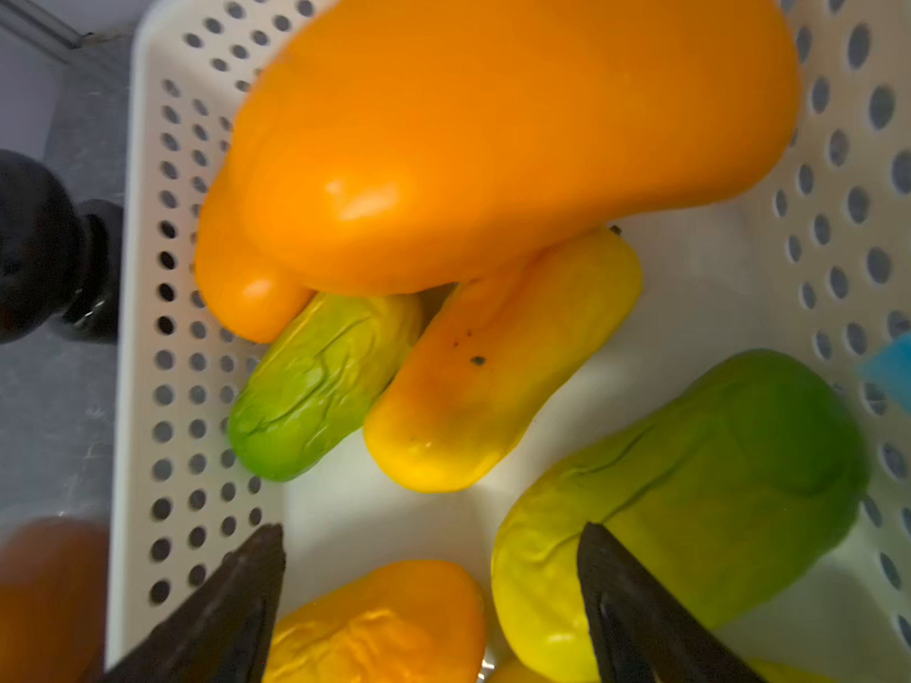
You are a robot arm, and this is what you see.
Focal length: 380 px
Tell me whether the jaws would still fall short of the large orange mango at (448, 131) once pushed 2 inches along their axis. no
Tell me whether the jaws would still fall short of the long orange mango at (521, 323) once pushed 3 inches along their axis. no
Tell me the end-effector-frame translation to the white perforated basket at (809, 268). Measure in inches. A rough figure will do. right: 5, then up: 2, then forward: 2
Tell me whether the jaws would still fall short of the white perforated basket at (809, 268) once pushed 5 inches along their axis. no
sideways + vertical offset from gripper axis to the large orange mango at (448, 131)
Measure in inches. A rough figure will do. right: 0, then up: 3
